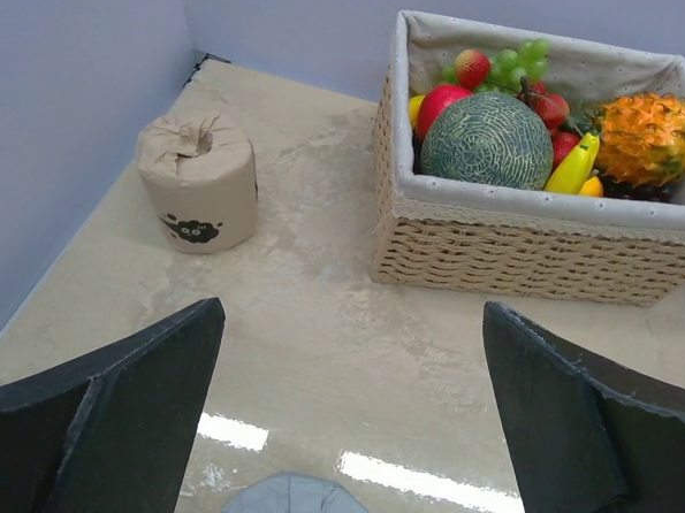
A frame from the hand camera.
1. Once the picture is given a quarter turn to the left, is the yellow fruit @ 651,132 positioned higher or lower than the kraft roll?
higher
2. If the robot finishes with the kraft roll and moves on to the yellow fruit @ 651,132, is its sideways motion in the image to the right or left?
right
